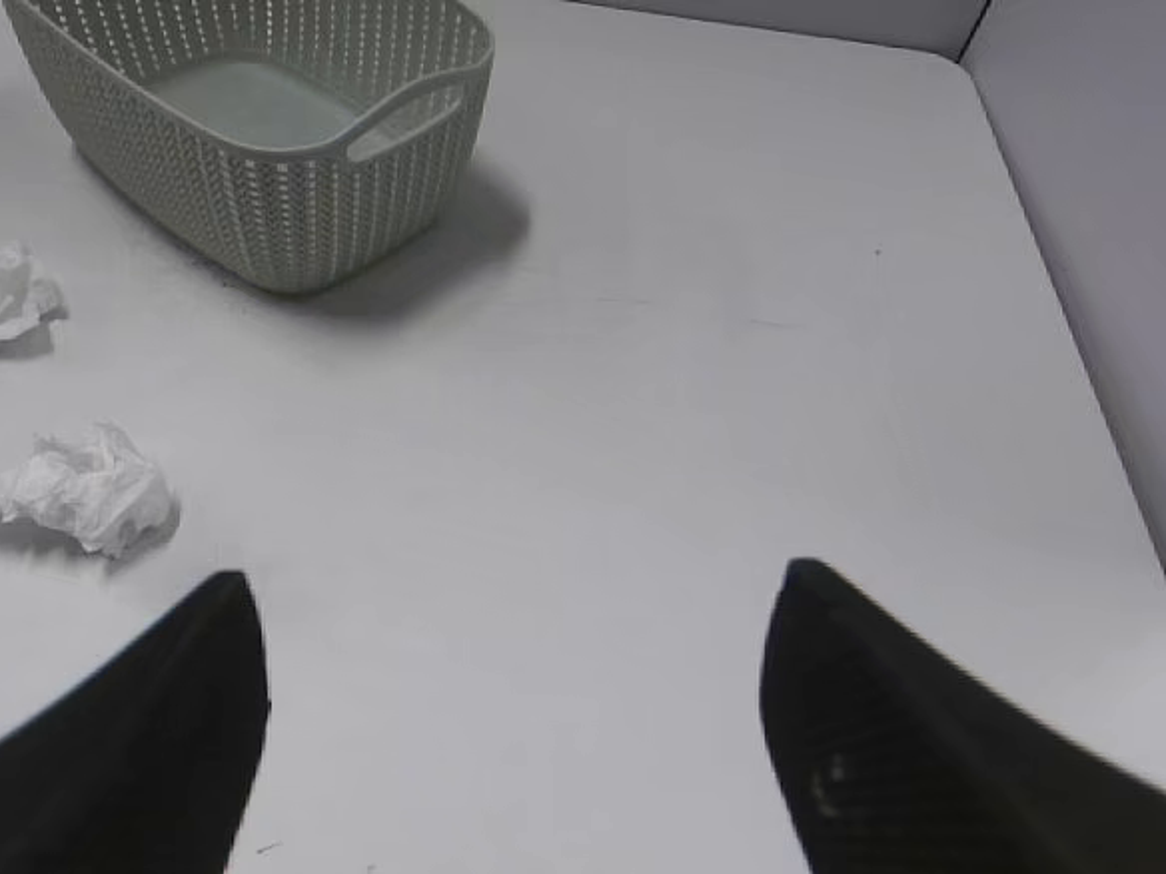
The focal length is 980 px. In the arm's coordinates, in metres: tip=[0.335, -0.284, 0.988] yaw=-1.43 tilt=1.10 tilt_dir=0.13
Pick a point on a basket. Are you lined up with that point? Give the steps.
Basket: pixel (268, 172)
Where the gripper would land, going straight down: below the image
Gap right in the image ≈ -0.089 m
Gap up in the image ≈ 0.259 m
Image right, in the arm's axes = (cos(yaw), sin(yaw)) = (cos(-1.43), sin(-1.43)) = (0.140, -0.990)
Image up, in the arm's axes = (-sin(yaw), cos(yaw)) = (0.990, 0.140)
Move = gap right * image right + gap up * image up = -0.089 * (0.140, -0.990) + 0.259 * (0.990, 0.140) = (0.244, 0.124) m
New position = tip + move = (0.335, -0.284) + (0.244, 0.124) = (0.579, -0.160) m
Length of the move = sqrt(0.244^2 + 0.124^2) = 0.274 m
Lined up (within 0.02 m)? 0.274 >= 0.02, so no
